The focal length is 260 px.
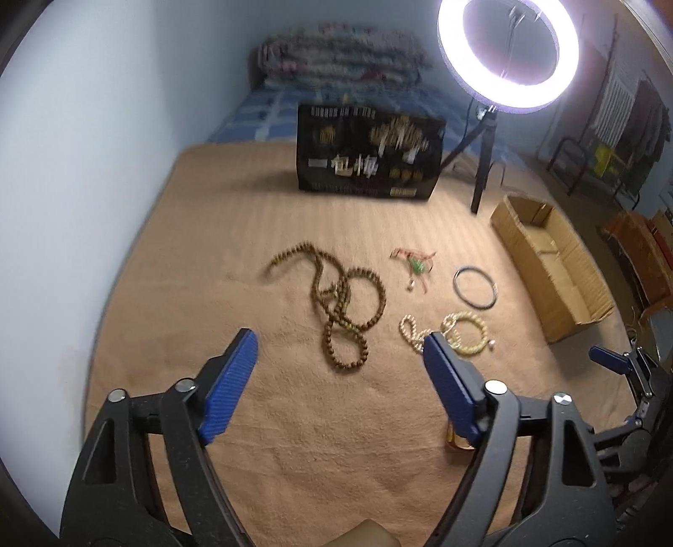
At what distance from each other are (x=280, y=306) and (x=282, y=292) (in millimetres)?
19

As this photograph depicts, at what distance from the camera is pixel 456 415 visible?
0.070 m

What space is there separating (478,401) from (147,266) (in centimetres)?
39.8

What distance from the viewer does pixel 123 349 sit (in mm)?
226

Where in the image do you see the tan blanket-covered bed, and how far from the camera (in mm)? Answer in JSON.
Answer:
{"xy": [176, 261], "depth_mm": 312}

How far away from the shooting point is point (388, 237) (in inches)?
14.63

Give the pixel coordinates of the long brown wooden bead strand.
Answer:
(340, 303)

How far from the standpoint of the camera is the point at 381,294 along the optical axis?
31.0cm

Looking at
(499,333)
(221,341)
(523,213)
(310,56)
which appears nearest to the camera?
(221,341)

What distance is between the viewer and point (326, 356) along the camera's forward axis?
0.259m

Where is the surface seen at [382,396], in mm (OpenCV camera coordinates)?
(46, 132, 236)

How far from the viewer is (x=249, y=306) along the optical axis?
0.938ft

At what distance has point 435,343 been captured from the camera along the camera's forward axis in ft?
0.321

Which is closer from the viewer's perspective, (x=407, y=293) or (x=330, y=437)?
(x=330, y=437)

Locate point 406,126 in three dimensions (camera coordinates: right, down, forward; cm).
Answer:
(10.7, -21.5, 35.0)

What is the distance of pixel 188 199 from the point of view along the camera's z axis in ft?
1.287

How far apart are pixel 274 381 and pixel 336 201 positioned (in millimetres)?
288

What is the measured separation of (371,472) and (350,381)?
0.329ft

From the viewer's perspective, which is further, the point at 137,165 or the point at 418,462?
the point at 137,165
